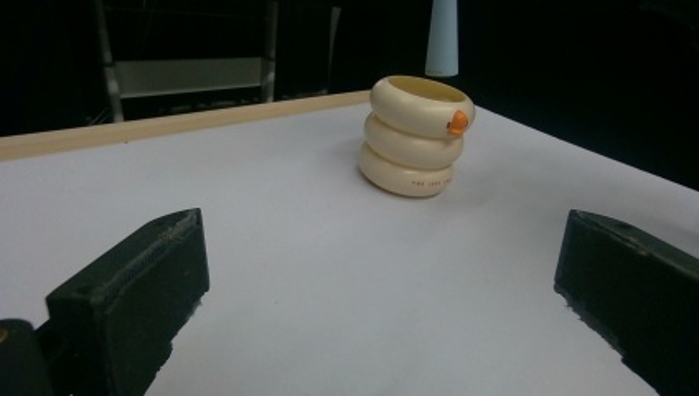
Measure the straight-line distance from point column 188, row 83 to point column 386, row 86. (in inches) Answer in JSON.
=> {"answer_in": 67.3}
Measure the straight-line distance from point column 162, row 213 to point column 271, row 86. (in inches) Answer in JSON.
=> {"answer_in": 74.9}
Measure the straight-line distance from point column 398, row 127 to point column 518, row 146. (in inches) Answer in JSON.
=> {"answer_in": 12.4}
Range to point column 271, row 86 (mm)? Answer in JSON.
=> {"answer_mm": 2043}
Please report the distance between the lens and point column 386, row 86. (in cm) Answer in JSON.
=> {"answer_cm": 33.6}
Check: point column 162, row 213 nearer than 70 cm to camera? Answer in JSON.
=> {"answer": true}
